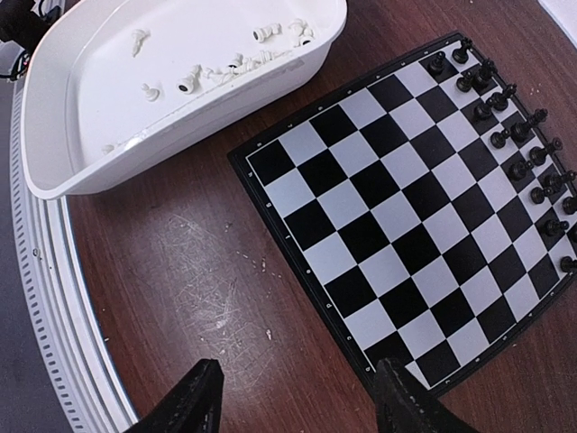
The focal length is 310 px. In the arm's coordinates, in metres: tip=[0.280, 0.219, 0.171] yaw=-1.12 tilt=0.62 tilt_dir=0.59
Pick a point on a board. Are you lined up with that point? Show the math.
Board: at (421, 253)
Where the gripper would land if lowered straight down: (317, 316)
Offset right in the image ≈ 0.086 m
Offset up in the image ≈ 0.049 m
Image right, in the arm's axes = (cos(yaw), sin(yaw)) = (cos(-1.12), sin(-1.12)) = (0.436, -0.900)
Image up, in the arm's axes = (-sin(yaw), cos(yaw)) = (0.900, 0.436)
Move = offset right × image right + offset up × image up = 0.086 × (0.436, -0.900) + 0.049 × (0.900, 0.436) = (0.082, -0.056) m
Target = tip + move = (0.280, 0.219) + (0.082, -0.056) = (0.362, 0.163) m
Length of the move = √(0.082² + (-0.056)²) = 0.099 m
Lined up (within 0.02 m)? 0.099 ≥ 0.02, so no
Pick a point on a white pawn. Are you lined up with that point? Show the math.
White pawn: at (151, 94)
Where the gripper would land if lowered straight down: (317, 316)
Offset right in the image ≈ -0.177 m
Offset up in the image ≈ 0.233 m
Image right, in the arm's axes = (cos(yaw), sin(yaw)) = (cos(-1.12), sin(-1.12)) = (0.436, -0.900)
Image up, in the arm's axes = (-sin(yaw), cos(yaw)) = (0.900, 0.436)
Move = offset right × image right + offset up × image up = -0.177 × (0.436, -0.900) + 0.233 × (0.900, 0.436) = (0.133, 0.261) m
Target = tip + move = (0.280, 0.219) + (0.133, 0.261) = (0.413, 0.480) m
Length of the move = √(0.133² + 0.261²) = 0.293 m
Lined up (within 0.02 m)? 0.293 ≥ 0.02, so no
